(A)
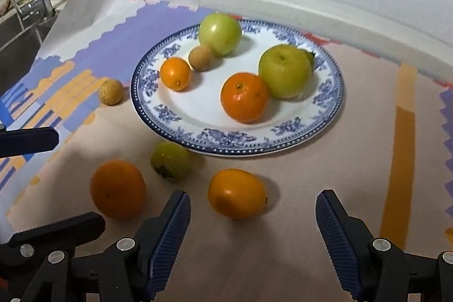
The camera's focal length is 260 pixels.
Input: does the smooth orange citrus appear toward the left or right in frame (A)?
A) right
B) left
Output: B)
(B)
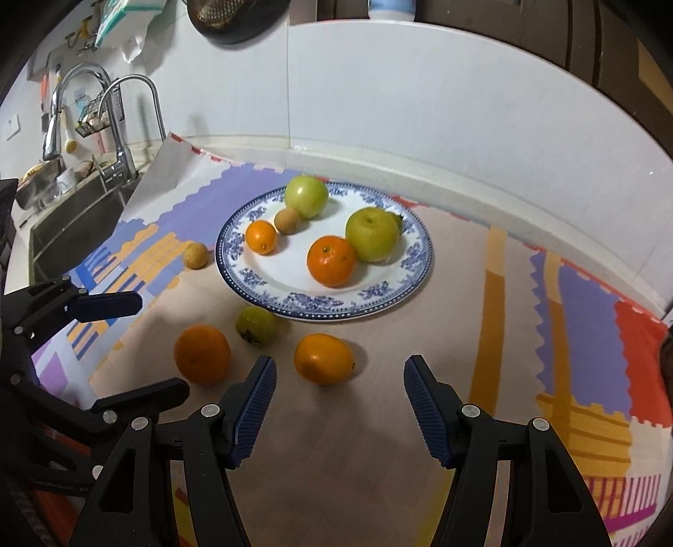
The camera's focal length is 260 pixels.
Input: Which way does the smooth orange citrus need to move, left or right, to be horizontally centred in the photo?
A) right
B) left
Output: A)
